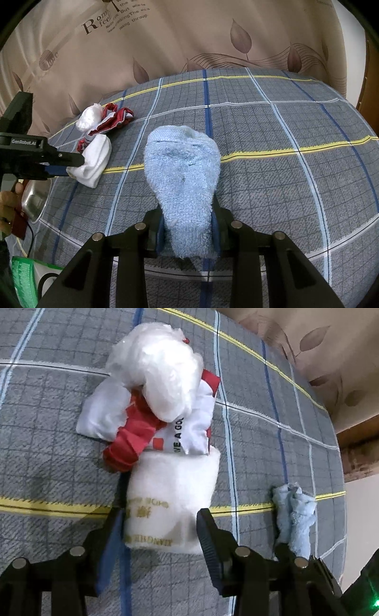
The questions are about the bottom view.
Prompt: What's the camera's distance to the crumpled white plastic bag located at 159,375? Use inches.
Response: 4.2 in

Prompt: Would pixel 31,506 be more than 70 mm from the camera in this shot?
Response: Yes

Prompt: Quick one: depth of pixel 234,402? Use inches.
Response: 8.7 in

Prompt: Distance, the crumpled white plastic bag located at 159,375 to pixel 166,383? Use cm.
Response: 0.6 cm

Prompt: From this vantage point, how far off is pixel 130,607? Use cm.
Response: 11.4 cm

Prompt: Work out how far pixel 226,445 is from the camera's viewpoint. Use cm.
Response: 19.8 cm

